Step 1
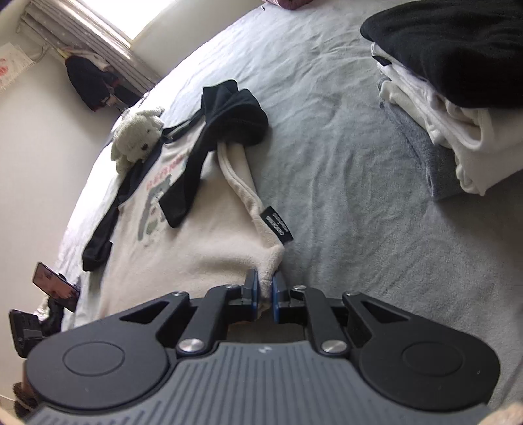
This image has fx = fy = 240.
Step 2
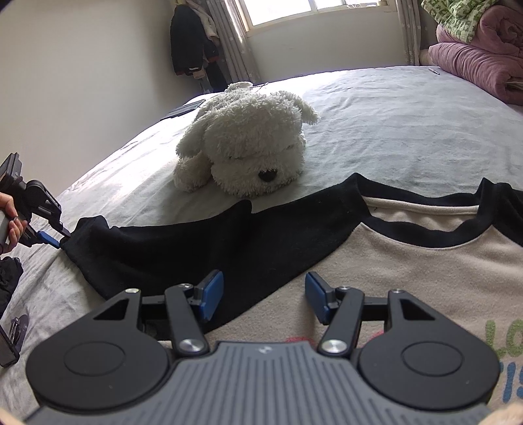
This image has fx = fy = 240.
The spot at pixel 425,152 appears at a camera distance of 0.253 m.
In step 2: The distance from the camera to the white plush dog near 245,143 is 0.252 m.
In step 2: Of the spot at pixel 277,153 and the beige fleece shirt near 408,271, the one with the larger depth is the spot at pixel 277,153.
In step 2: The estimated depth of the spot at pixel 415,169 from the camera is 0.233 m.
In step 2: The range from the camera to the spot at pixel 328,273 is 0.166 m.
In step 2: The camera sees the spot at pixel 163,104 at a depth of 1.883 m.
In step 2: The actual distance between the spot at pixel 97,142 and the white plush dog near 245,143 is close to 1.702 m.
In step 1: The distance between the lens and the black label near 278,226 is 0.183 m.
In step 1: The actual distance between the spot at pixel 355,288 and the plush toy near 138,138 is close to 0.622 m.
